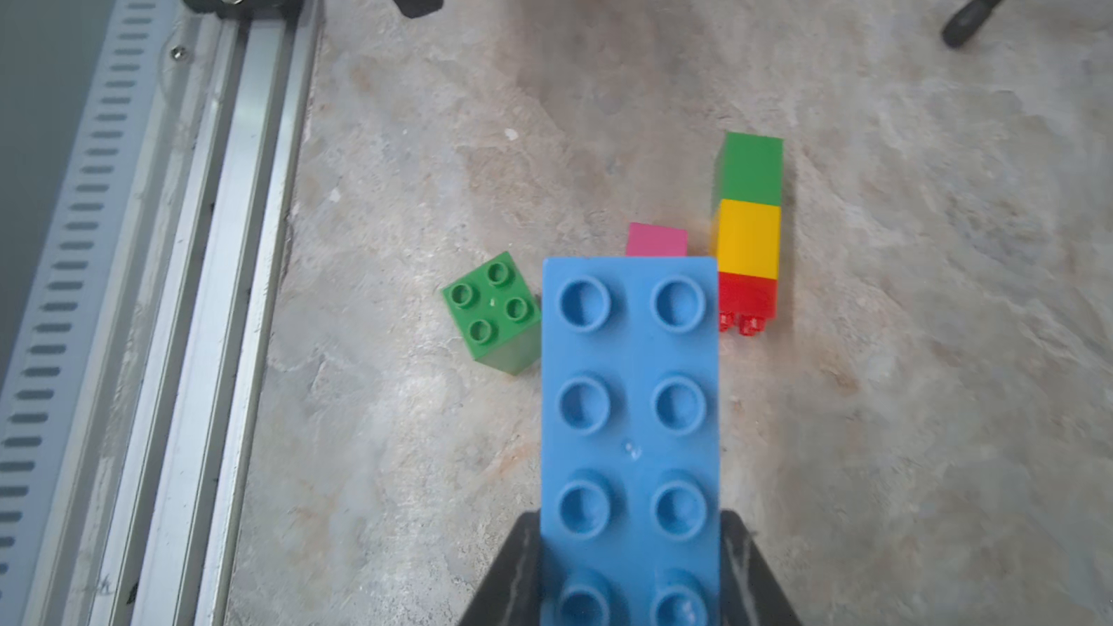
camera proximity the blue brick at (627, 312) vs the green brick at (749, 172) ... The blue brick
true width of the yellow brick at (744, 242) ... 0.036 m
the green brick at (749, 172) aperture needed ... 0.037 m
